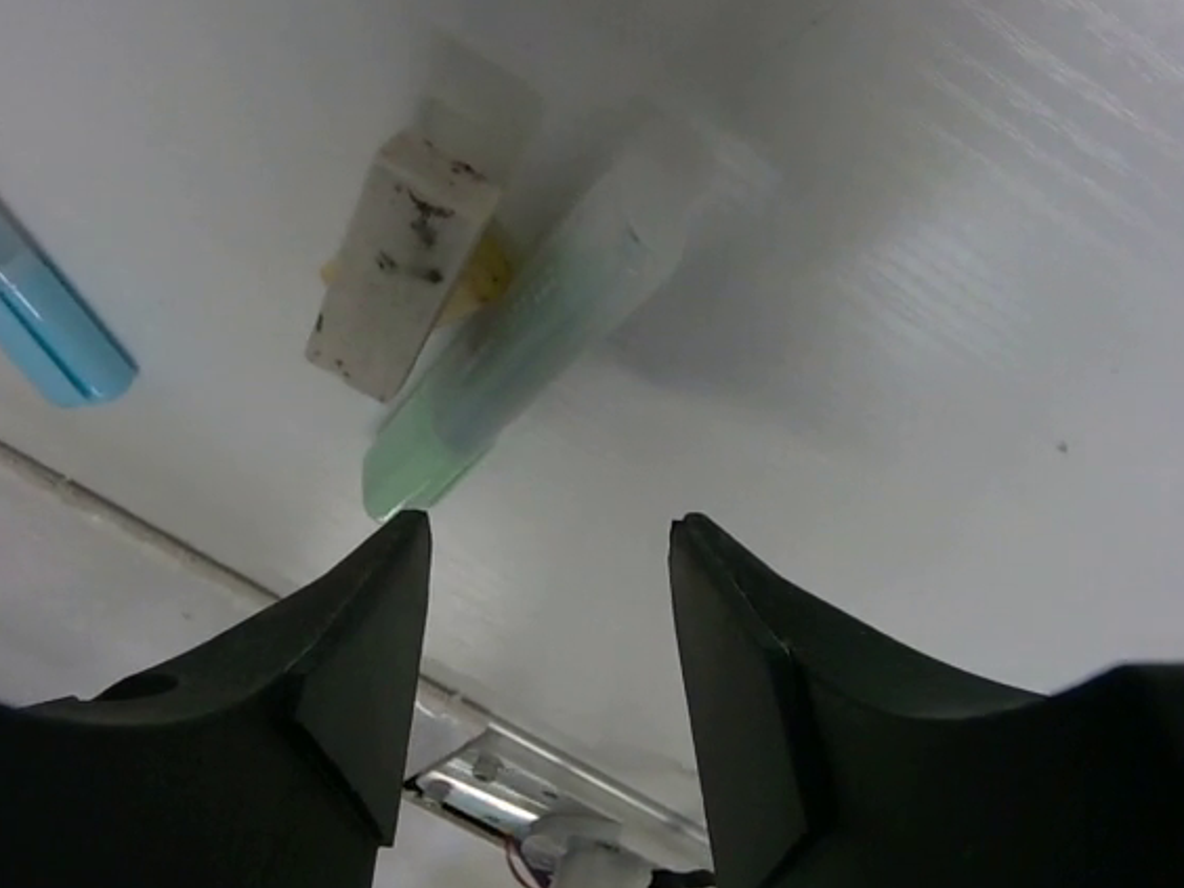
How broad is the translucent green marker? [cm] Reply in plain English. Somewhere near 1.9 cm.
If I'm looking through this camera, how far away is the translucent green marker? [cm] Reply in plain English. Looks like 16.5 cm.
In the actual world, the translucent green marker located at (506,347) is how far from the beige speckled eraser located at (402,265)? [cm] Reply in plain English. Close to 3.0 cm.
